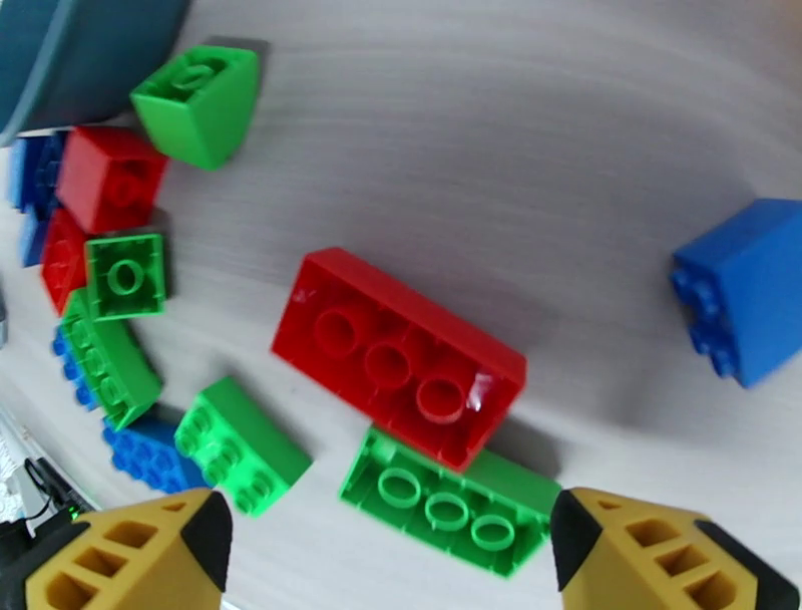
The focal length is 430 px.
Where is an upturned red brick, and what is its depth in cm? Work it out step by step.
Pixel: (402, 361)
Edges: (290, 294), (501, 421)
Apparent span = √((501 − 290)² + (421 − 294)²) = 246 px
Actual span ≈ 6.2 cm
Distance from the camera = focal length × actual span / apparent span = 430 × 6.2 / 246 = 10.8 cm
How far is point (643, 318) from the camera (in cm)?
10.2
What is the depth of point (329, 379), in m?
0.11
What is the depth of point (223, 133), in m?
0.12
